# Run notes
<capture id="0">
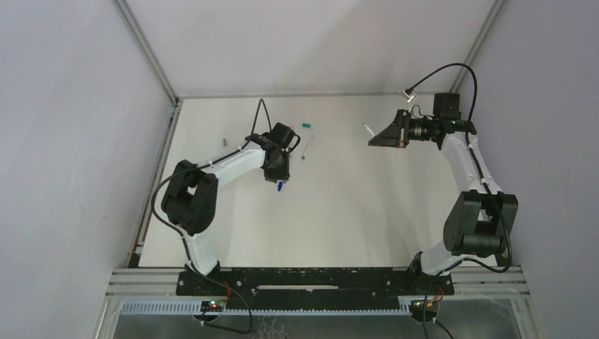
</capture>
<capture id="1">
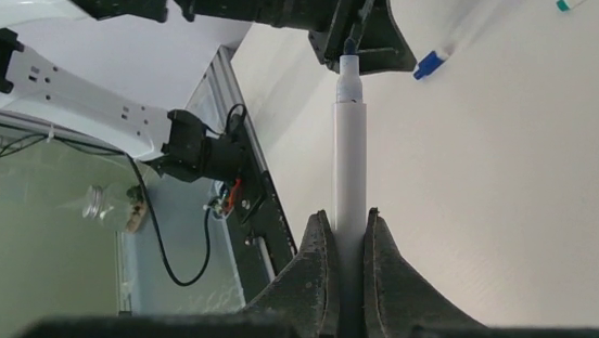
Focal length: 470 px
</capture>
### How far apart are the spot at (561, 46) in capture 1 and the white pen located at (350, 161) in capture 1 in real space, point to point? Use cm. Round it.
around 33 cm

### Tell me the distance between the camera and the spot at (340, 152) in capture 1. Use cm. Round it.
around 12 cm

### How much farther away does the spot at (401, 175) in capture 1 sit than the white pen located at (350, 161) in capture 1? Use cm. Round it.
around 35 cm

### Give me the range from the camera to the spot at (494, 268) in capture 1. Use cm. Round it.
around 36 cm

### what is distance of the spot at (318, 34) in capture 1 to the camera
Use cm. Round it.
around 39 cm

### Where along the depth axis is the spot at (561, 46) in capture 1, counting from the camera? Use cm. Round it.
around 36 cm

